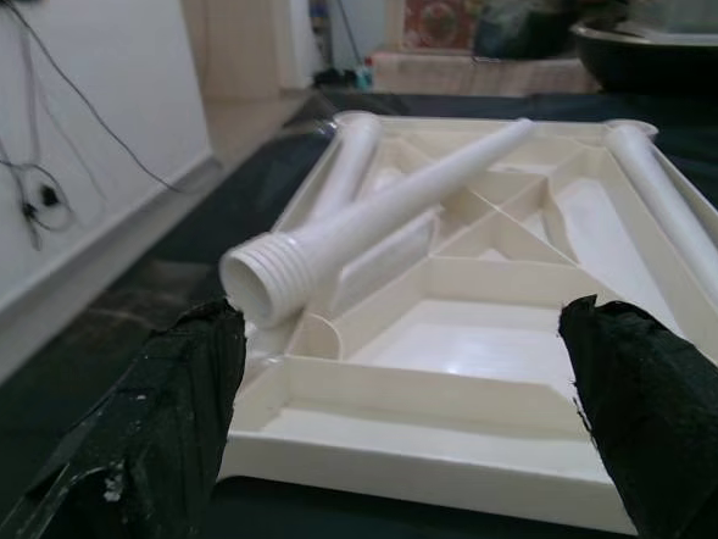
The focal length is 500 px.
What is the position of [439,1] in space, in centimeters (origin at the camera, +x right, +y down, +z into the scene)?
(16.9, -56.5, 103.2)

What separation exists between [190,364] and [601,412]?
7.0 cm

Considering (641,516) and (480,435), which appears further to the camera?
(480,435)

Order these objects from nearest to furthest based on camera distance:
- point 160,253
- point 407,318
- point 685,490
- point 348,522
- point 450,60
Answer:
point 685,490 → point 348,522 → point 407,318 → point 160,253 → point 450,60

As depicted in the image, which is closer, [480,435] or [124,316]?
[480,435]

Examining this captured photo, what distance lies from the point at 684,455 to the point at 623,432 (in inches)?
0.54

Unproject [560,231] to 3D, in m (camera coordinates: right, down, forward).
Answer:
(0.147, -0.028, 0.359)

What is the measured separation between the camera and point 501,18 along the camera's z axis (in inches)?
39.59

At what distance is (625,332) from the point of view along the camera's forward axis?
83 millimetres

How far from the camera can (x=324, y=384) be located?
0.231 metres

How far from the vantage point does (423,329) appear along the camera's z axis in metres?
0.279

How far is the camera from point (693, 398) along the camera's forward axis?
67mm

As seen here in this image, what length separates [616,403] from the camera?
81mm

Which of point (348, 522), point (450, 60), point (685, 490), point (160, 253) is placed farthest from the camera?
point (450, 60)

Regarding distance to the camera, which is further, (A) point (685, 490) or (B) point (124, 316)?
(B) point (124, 316)

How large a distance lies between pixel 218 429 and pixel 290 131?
0.617m

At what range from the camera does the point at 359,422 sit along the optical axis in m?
0.225

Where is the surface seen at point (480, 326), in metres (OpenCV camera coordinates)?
(0.069, 0.032, 0.279)

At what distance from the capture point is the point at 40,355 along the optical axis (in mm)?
312

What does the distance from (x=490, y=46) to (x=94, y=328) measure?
973 mm

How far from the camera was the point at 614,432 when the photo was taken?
8.2cm

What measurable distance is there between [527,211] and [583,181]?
3.99 inches
